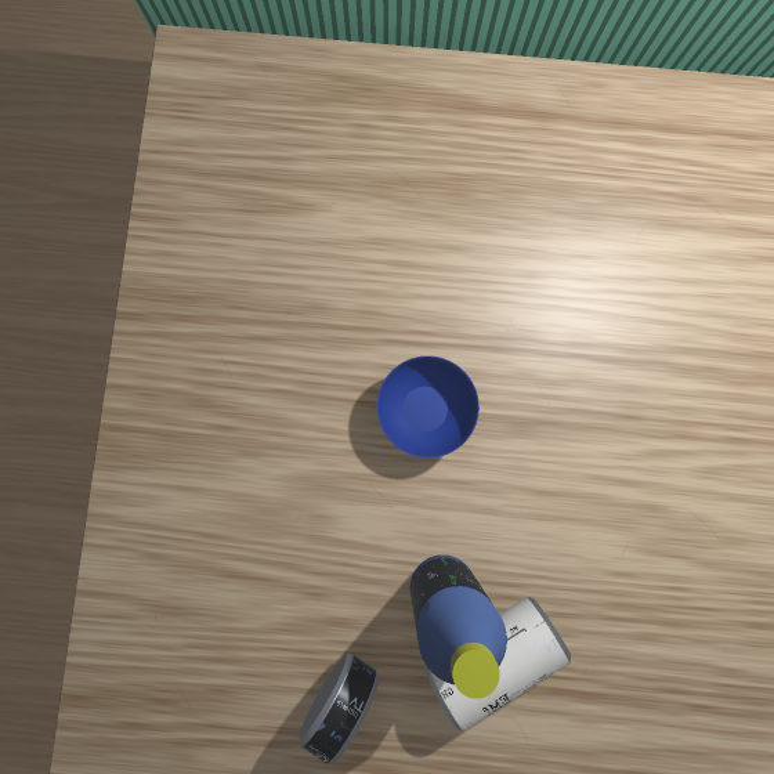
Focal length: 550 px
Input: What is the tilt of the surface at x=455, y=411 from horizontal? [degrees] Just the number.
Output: 38
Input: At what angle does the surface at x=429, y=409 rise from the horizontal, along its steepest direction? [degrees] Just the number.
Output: 0
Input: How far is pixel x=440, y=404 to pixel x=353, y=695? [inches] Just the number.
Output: 11.0
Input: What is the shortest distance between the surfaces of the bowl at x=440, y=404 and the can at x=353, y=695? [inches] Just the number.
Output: 7.6
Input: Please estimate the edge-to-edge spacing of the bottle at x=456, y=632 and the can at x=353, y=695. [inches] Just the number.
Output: 2.3
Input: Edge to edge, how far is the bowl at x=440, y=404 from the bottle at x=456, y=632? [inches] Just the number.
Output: 3.9
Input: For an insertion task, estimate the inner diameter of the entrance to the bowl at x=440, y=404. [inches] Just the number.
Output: 3.8
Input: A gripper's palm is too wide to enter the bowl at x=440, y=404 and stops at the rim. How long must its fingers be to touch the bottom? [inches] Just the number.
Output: 1.6
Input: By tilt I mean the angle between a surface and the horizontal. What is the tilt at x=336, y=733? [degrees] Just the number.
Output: 2
